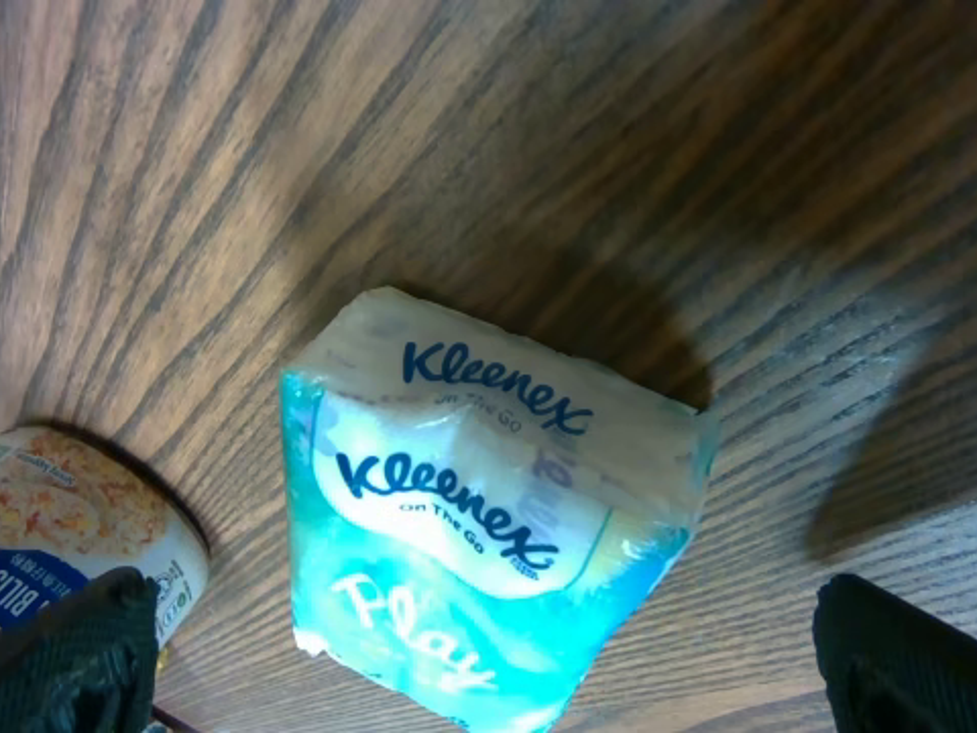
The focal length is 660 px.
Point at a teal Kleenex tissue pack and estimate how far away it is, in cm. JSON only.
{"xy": [477, 534], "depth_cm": 8.1}
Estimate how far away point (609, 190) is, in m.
0.076
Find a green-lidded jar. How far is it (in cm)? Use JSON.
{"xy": [9, 560], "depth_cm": 13.5}
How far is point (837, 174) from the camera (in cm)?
6.6
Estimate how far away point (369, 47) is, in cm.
7.5
